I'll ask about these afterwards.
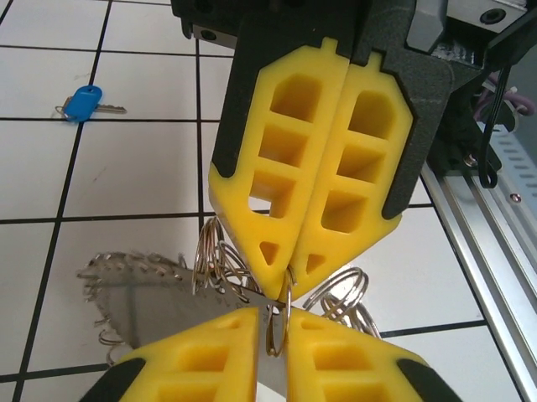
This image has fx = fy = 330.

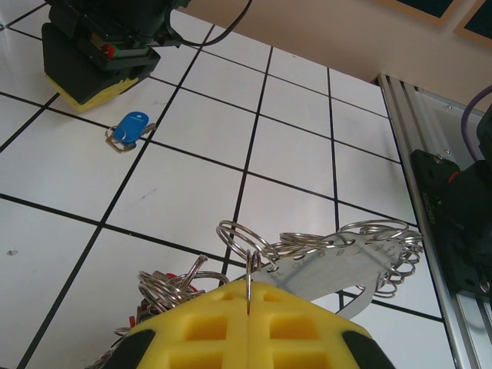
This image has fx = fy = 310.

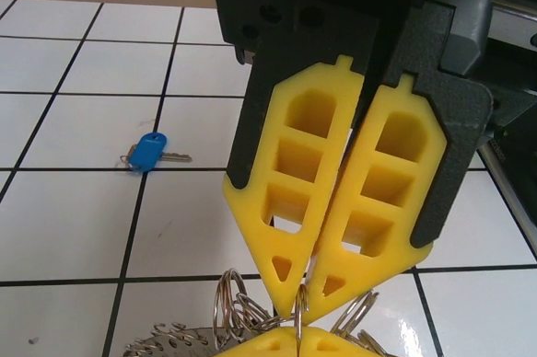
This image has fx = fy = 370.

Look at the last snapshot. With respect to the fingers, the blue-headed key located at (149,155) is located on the left.
